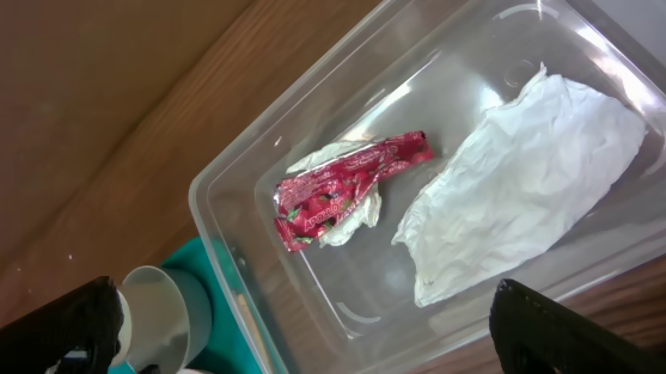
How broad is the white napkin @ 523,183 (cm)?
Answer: 9.1 cm.
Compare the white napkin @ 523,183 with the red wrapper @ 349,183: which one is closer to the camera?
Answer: The white napkin.
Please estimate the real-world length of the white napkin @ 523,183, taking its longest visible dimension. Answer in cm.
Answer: 17.9 cm.
